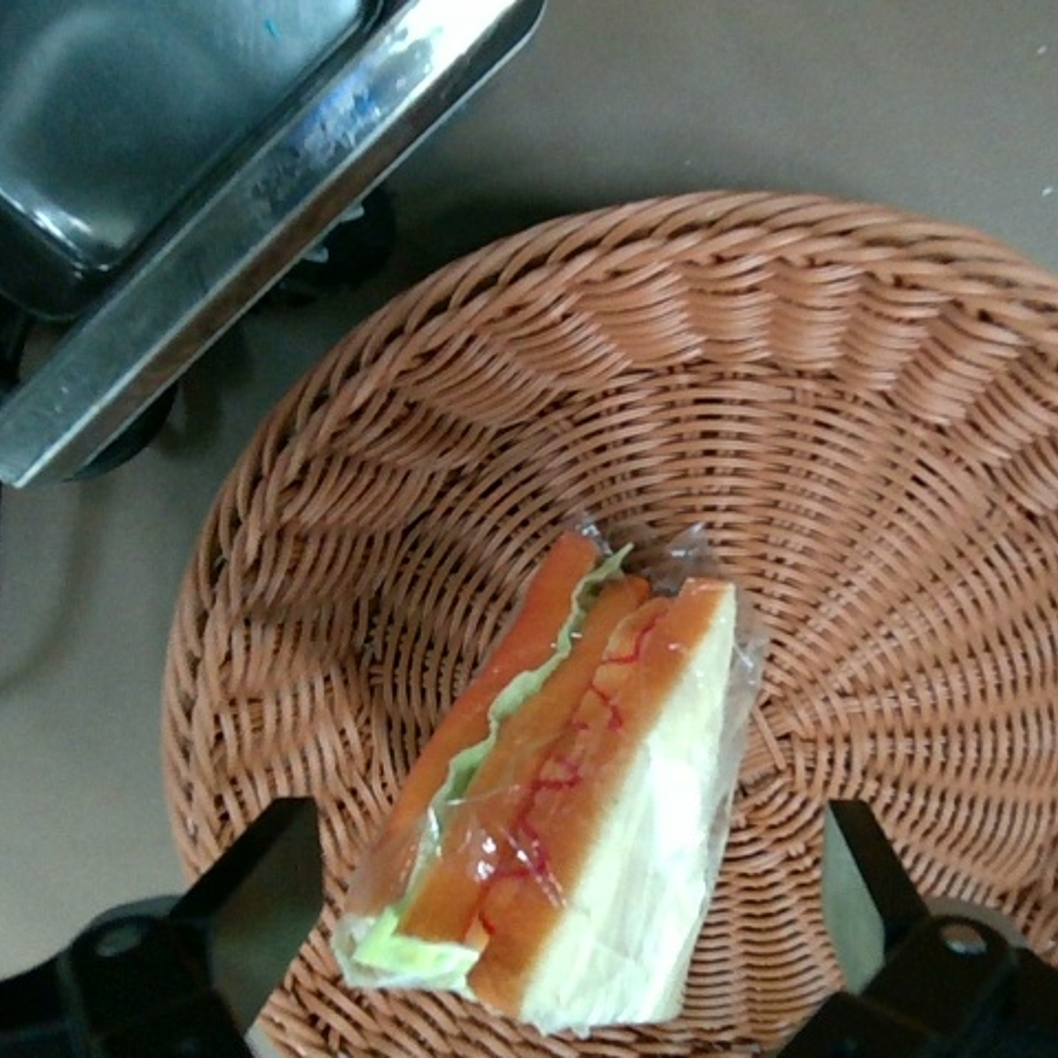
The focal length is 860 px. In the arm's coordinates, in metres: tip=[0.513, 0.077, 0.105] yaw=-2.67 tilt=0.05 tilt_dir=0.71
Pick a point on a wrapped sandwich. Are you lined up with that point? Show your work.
Wrapped sandwich: pixel (571, 816)
Going straight down, the gripper lands at: (579, 814)
Offset right in the picture ≈ -0.002 m
Offset up in the picture ≈ 0.000 m
Picture right, in the arm's axes = (cos(yaw), sin(yaw)) = (cos(-2.67), sin(-2.67)) = (-0.891, -0.454)
Picture up, in the arm's axes = (-sin(yaw), cos(yaw)) = (0.454, -0.891)
Move = offset right × picture right + offset up × picture up = -0.002 × (-0.891, -0.454) + 0.000 × (0.454, -0.891) = (0.002, 0.001) m
Goal = tip + move = (0.513, 0.077) + (0.002, 0.001) = (0.515, 0.078) m
Length of the move = √(0.002² + 0.001²) = 0.002 m
Lined up (within 0.02 m)? 0.002 < 0.02, so yes
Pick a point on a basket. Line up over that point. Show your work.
Basket: pixel (988, 508)
Going straight down, the gripper lands at: (579, 814)
Offset right in the picture ≈ 0.105 m
Offset up in the picture ≈ 0.046 m
Picture right, in the arm's axes = (cos(yaw), sin(yaw)) = (cos(-2.67), sin(-2.67)) = (-0.891, -0.454)
Picture up, in the arm's axes = (-sin(yaw), cos(yaw)) = (0.454, -0.891)
Move = offset right × picture right + offset up × picture up = 0.105 × (-0.891, -0.454) + 0.046 × (0.454, -0.891) = (-0.073, -0.089) m
Goal = tip + move = (0.513, 0.077) + (-0.073, -0.089) = (0.440, -0.012) m
Length of the move = √((-0.073)² + (-0.089)²) = 0.115 m
Lined up already (within 0.02 m)? 0.115 ≥ 0.02, so no
